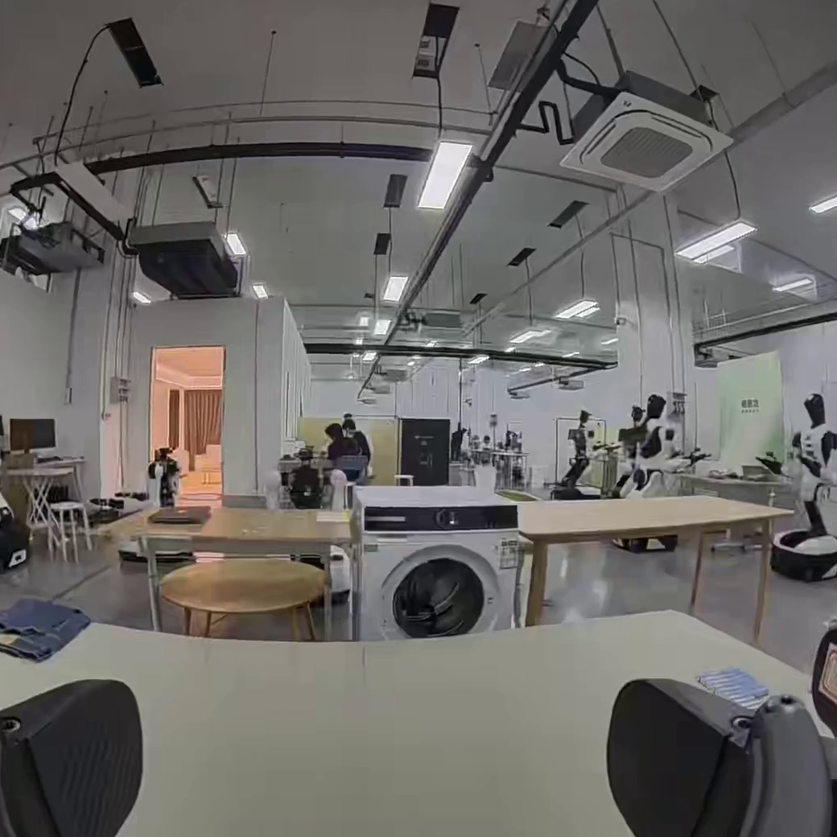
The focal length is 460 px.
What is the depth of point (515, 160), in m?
5.439
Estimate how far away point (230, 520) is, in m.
1.840
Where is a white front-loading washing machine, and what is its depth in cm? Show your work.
Position in the image: (440, 547)
Endpoints: (361, 563), (521, 560)
Span in the image = sqrt((521 - 361)^2 + (563 - 560)^2) = 160 px
Physical span ≈ 59.5 cm
Depth = focal length * physical span / span in the image = 460 * 59.5 / 160 = 171.1 cm
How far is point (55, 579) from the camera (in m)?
2.885
